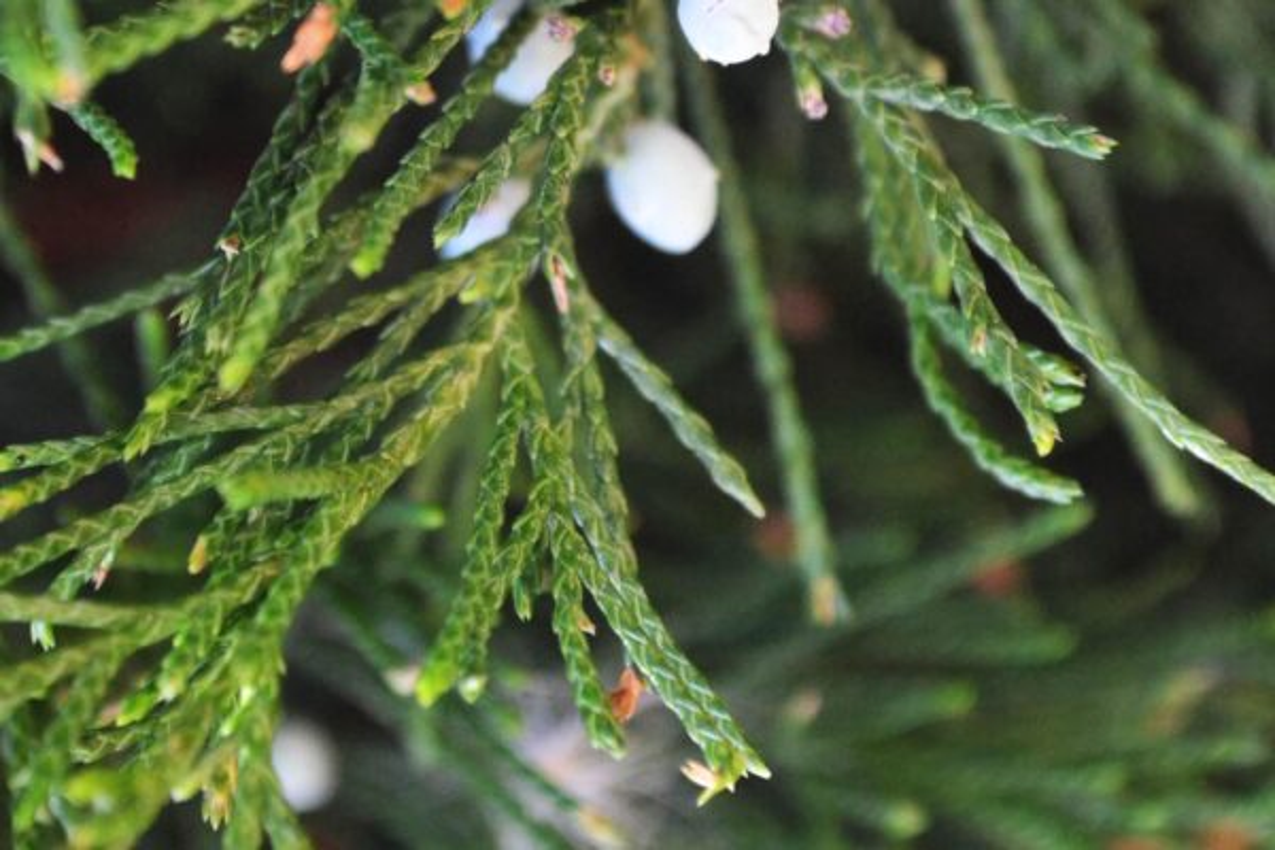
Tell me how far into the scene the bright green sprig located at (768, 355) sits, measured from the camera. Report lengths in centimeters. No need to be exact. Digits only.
12
